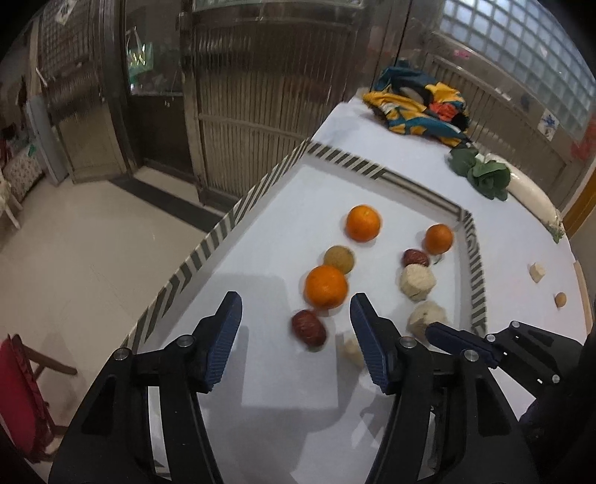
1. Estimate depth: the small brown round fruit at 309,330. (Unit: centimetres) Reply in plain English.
Around 13.8 cm.
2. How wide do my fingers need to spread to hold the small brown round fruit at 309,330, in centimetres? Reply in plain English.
My estimate is 1.8 cm.
